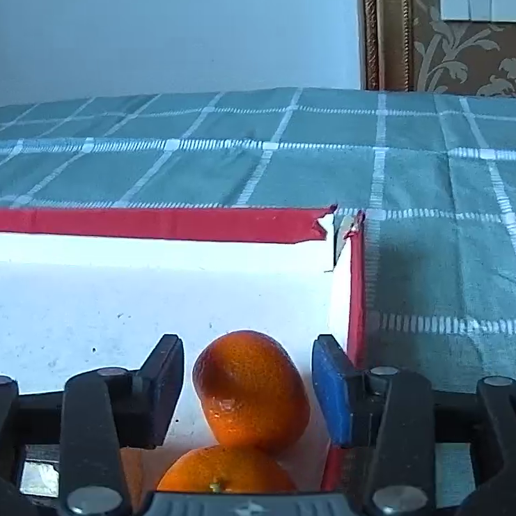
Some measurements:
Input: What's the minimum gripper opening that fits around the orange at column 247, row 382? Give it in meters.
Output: 0.032 meters.
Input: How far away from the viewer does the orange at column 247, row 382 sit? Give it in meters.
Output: 0.156 meters.
